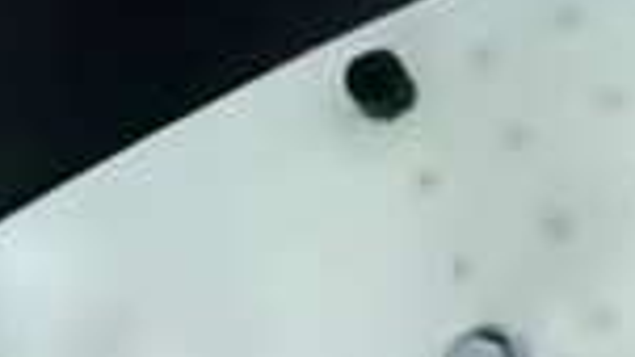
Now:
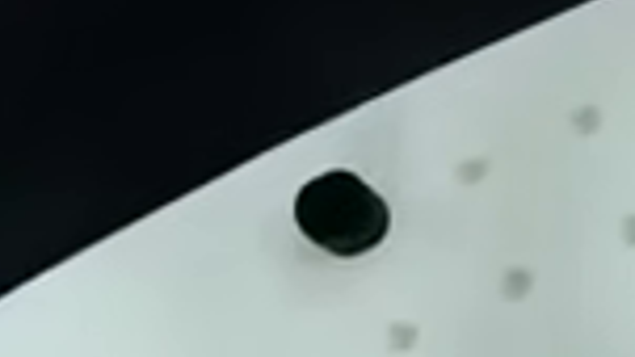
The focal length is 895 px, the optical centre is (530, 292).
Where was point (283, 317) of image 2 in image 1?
[330, 169]
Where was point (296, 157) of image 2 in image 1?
[341, 48]
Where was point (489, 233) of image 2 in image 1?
[495, 103]
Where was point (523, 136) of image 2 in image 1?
[522, 31]
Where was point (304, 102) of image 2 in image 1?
[349, 14]
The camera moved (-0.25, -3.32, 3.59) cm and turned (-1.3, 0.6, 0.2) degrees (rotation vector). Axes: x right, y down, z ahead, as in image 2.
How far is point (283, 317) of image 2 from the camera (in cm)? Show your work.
Same point in image 1: (330, 169)
Lens distortion: too large to triangulate
Depth by eye ≈ 14.2 cm
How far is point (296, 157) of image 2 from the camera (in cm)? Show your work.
Same point in image 1: (341, 48)
Lens distortion: too large to triangulate
Depth by eye ≈ 14.8 cm
